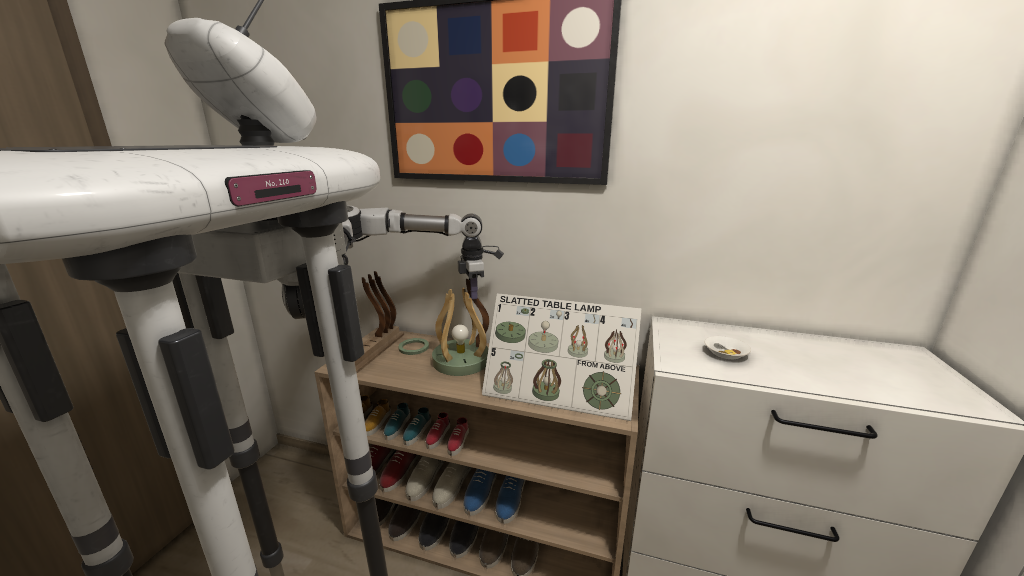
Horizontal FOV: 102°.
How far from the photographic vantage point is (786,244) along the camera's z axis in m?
1.13

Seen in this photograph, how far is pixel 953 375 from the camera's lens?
97.9 cm

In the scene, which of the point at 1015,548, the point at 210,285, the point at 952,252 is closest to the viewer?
the point at 210,285

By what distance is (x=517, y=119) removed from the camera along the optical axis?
1.22m

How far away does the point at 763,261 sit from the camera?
1162mm

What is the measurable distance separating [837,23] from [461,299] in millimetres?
1259

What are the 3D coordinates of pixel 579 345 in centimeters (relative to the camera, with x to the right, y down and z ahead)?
(19.0, 16.2, 116.2)

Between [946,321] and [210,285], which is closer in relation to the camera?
[210,285]

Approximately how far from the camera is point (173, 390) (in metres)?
0.46

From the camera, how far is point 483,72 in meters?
1.20

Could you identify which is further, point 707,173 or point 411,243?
point 411,243

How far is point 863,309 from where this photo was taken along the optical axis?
3.705 feet

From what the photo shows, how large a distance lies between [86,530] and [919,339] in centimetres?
184.7

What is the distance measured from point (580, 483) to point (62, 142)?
5.729 feet

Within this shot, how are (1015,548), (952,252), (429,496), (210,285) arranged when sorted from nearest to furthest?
(210,285), (1015,548), (952,252), (429,496)

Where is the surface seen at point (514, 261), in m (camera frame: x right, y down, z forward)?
(0.008, -0.089, 1.381)

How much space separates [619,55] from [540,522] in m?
1.43

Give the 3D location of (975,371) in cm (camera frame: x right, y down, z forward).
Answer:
(108.8, 19.6, 96.9)

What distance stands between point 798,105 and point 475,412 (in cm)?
133.6

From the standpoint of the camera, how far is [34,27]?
107.2cm

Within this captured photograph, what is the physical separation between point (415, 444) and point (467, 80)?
1152mm

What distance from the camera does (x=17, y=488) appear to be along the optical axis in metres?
1.13
